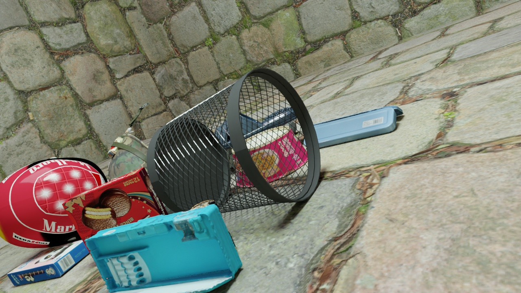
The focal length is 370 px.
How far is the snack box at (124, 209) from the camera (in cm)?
69.1
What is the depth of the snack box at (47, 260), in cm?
78.1
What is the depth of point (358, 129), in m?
0.803
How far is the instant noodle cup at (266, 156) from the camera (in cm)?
82.1
